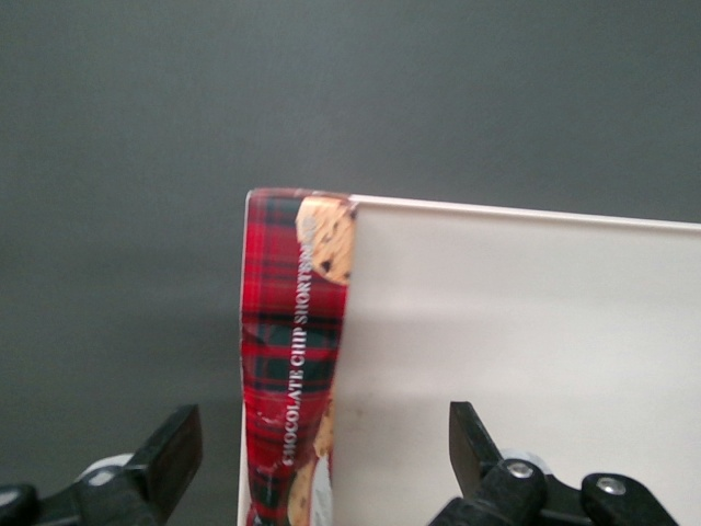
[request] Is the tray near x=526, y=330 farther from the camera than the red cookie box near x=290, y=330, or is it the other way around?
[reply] tray
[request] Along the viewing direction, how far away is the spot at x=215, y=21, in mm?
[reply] 231
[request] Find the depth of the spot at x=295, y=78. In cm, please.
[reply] 23.6
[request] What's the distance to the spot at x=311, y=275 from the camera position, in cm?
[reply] 15.6
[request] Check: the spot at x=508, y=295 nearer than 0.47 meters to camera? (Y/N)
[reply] Y.
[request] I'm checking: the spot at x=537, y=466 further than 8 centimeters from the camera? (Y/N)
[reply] Y.
